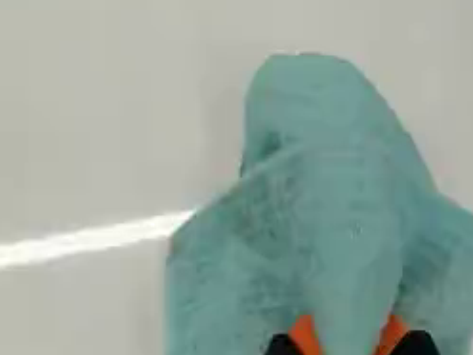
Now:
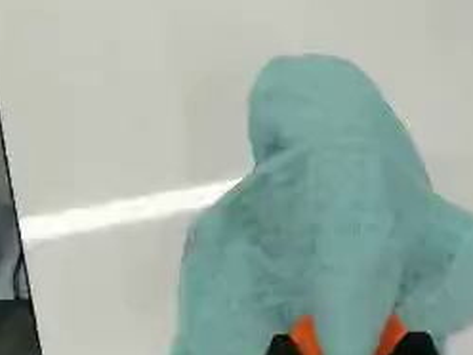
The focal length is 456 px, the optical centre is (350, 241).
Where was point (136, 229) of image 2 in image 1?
[99, 256]
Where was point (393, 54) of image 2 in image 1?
[407, 51]
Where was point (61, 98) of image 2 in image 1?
[17, 100]
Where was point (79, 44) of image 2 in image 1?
[40, 39]
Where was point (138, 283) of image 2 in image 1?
[99, 320]
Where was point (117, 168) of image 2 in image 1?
[79, 183]
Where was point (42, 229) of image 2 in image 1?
out of view
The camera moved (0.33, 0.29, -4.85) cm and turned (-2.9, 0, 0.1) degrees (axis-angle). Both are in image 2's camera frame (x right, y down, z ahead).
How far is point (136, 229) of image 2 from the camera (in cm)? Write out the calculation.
In image 1: (99, 256)
Lens distortion: small
With the camera's turn undone = (99, 256) rotated by (2.9, 0, -0.1) degrees = (99, 233)
Disparity in x = 99 - 136 = -37 px
Pixels from centre = 99 - 350 = -251 px
Depth = (focal length * move right - pixels from centre * move ahead) / disparity = (456 * 0.33 - (-251) * (-4.85)) / (-37) = (150.48 - 1217.35) / (-37) = -1066.87 / (-37) = 28.8 cm
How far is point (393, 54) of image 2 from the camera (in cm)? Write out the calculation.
In image 1: (407, 51)
Lens distortion: small
With the camera's turn undone = (407, 51) rotated by (2.9, 0, -0.1) degrees = (408, 23)
Disparity in y = 23 - 54 = -31 px
Pixels from centre = 23 - 241 = -218 px
Depth = (focal length * move down - pixels from centre * move ahead) / disparity = (456 * 0.29 - (-218) * (-4.85)) / (-31) = (132.24 - 1057.3) / (-31) = -925.06 / (-31) = 29.8 cm
